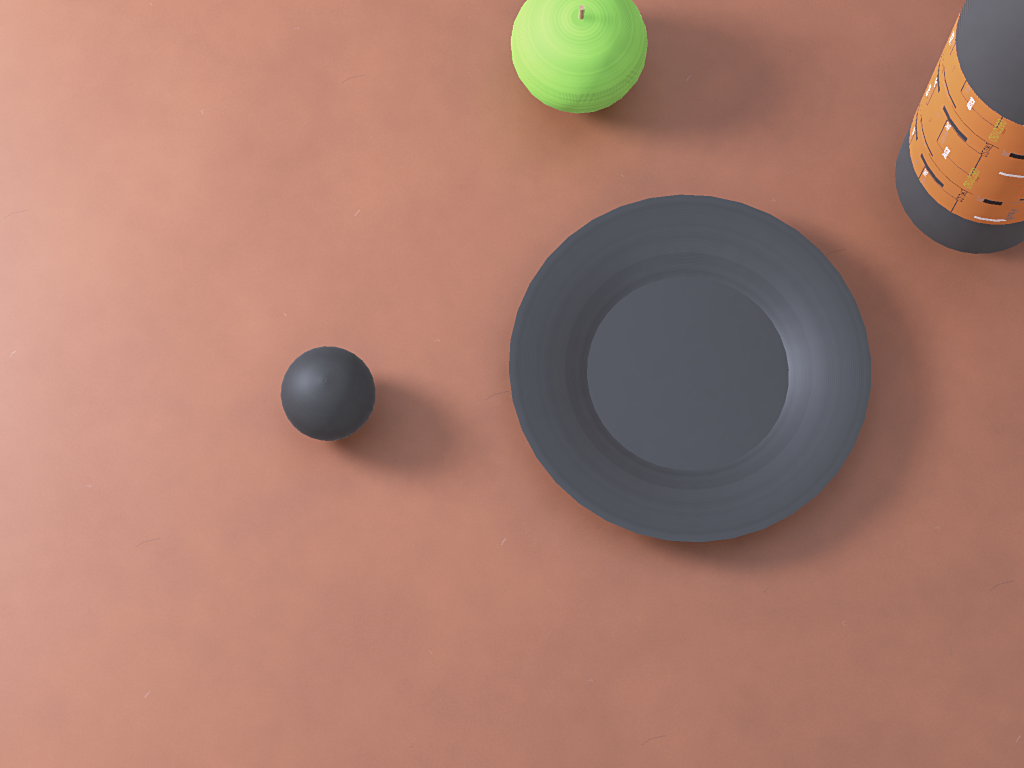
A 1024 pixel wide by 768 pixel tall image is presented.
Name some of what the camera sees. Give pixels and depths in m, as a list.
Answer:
- plate (690,368): 1.032 m

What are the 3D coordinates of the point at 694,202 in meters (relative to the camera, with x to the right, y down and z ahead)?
(0.085, -0.084, 1.041)

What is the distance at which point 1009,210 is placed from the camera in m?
0.996

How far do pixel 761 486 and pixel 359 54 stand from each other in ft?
0.938

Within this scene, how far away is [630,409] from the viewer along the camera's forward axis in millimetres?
1026

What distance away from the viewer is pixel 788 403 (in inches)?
40.41

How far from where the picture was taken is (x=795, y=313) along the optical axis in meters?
1.034

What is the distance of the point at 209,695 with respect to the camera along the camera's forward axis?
994mm

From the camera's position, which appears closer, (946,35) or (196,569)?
(196,569)

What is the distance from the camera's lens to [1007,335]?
104.1 centimetres

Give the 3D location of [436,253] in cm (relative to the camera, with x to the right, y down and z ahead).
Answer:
(-3.5, -6.1, 105.2)

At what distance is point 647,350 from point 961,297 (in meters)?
0.150

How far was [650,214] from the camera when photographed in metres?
1.041

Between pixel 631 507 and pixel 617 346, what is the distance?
79mm

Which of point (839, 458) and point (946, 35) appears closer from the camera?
point (839, 458)

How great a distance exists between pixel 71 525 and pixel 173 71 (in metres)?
0.226

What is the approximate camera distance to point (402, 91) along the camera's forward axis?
3.525 feet
